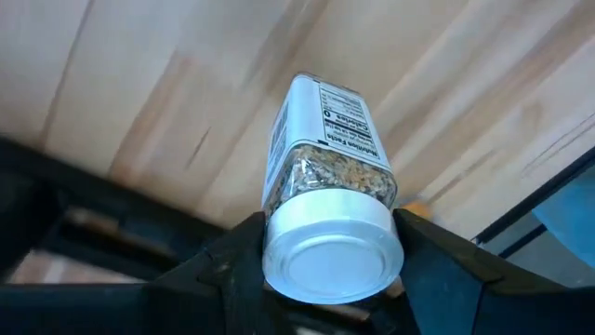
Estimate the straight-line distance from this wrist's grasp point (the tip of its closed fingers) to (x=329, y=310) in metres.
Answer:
0.271

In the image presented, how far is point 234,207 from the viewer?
25.0 cm

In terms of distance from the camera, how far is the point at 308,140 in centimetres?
9.7

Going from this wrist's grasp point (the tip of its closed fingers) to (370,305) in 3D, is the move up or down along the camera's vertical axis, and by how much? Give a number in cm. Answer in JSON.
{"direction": "down", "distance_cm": 13.0}

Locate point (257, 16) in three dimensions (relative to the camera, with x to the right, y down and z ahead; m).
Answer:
(-0.024, -0.088, 0.171)

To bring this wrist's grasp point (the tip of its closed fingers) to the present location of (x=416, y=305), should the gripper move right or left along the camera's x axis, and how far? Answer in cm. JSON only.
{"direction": "right", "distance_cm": 2.4}

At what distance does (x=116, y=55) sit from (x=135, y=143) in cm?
5.9

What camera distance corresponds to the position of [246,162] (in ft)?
0.741

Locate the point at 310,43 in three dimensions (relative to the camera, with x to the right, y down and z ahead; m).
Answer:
(0.007, -0.077, 0.183)

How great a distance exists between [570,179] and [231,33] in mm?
319

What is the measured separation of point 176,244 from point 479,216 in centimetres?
27.9

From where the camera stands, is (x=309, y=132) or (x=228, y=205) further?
(x=228, y=205)

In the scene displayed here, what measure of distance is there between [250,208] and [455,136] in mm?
174

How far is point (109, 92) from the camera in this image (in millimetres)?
186

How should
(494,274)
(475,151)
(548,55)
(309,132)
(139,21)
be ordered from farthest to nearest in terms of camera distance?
(475,151), (548,55), (139,21), (309,132), (494,274)

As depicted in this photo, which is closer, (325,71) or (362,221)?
(362,221)

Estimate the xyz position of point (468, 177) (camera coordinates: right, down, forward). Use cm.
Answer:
(14.7, 0.6, 26.1)

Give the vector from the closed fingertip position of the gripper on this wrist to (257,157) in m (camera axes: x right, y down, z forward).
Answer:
(-0.042, -0.028, 0.115)

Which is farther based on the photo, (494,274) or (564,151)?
(564,151)

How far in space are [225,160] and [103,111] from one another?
0.084m

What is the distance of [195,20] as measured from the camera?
0.169 metres

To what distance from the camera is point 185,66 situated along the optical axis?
0.597ft

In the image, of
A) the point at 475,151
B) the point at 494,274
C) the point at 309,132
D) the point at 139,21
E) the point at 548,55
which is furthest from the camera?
the point at 475,151

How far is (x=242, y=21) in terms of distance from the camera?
0.172 metres

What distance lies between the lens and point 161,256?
10.37 inches

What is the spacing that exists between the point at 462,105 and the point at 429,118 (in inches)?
0.98

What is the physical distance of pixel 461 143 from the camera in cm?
24.0
